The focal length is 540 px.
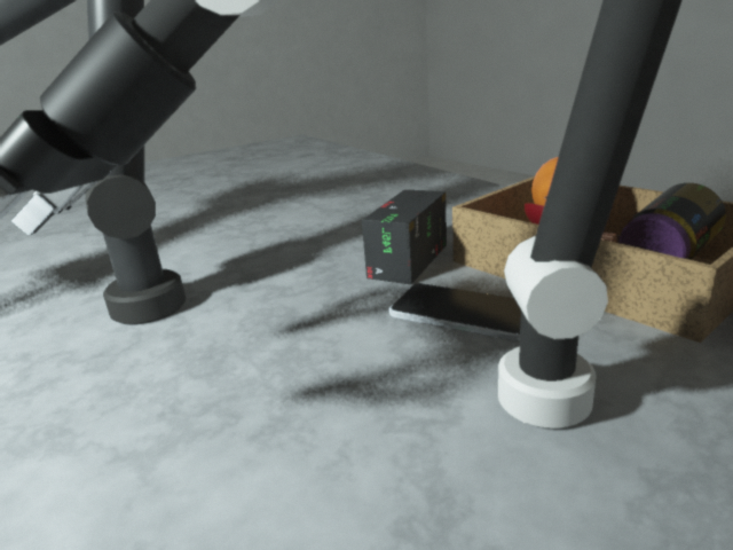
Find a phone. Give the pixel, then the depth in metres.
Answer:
[460, 311], 0.570 metres

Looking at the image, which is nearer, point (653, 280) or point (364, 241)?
point (653, 280)

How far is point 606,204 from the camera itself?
0.35m

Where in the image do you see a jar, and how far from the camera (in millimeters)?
(677, 221), 551 millimeters

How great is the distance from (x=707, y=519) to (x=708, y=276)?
0.747 feet

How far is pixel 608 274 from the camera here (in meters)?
0.55

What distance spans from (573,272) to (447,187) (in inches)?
27.44

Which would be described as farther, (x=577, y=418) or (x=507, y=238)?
(x=507, y=238)

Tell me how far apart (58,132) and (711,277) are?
520mm

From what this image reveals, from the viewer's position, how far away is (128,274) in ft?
1.99

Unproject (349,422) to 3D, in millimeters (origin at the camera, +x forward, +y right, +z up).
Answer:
(434, -13, -119)

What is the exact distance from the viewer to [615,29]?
31.2 cm

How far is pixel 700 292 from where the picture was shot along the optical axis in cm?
48.3

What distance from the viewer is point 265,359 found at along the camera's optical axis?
0.53m

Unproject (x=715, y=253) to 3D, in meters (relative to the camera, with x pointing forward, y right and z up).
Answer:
(0.643, 0.418, 0.025)

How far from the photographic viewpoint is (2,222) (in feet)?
3.43

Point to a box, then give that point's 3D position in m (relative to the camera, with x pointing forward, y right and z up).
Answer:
(404, 235), at (0.631, 0.045, 0.046)

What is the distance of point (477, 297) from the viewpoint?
1.955 ft

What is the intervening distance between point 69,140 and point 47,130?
0.01 meters

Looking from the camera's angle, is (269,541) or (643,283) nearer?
(269,541)
